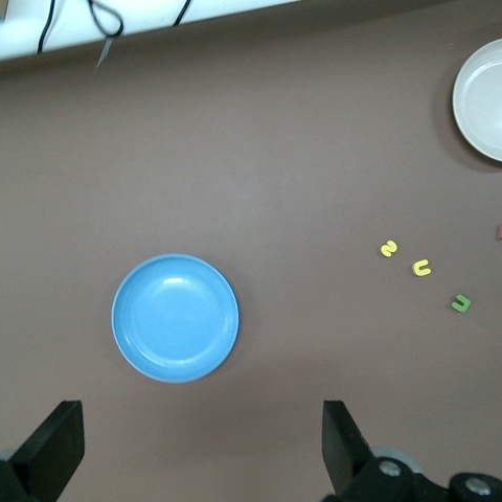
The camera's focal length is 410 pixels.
Question: How wide is the blue plate located at <175, 319> from the gripper's point of view?
Answer: 19.6 cm

Question: please estimate depth for the blue plate located at <175, 319>
Answer: 64.5 cm

